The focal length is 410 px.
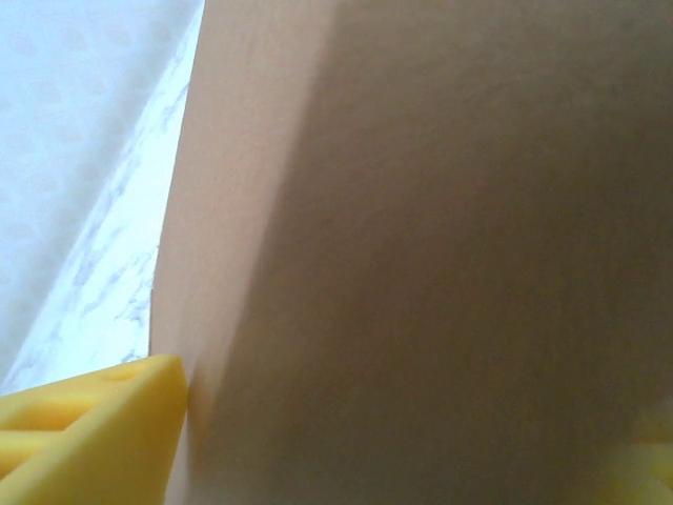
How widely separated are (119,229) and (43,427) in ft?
1.314

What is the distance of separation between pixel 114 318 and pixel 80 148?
24.0cm

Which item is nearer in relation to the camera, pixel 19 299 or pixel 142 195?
pixel 142 195

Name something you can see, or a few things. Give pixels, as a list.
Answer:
- cardboard panel [421, 242]

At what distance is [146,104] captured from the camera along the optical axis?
48.6cm

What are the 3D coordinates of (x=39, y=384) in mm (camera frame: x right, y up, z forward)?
(-316, -143, 435)

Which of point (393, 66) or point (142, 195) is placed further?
point (142, 195)

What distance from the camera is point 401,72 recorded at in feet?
0.206

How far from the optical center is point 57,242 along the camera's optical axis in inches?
20.12

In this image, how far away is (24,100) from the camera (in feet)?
1.433

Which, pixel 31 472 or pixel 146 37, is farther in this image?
pixel 146 37

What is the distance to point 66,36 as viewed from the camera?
43.9cm

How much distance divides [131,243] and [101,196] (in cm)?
13.8

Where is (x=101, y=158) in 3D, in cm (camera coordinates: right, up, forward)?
(-29.0, 11.5, 50.7)

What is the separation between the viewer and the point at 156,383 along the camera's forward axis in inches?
3.09

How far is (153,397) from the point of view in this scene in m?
0.077

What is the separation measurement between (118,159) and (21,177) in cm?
10.3

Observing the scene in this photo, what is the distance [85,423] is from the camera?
0.202 ft
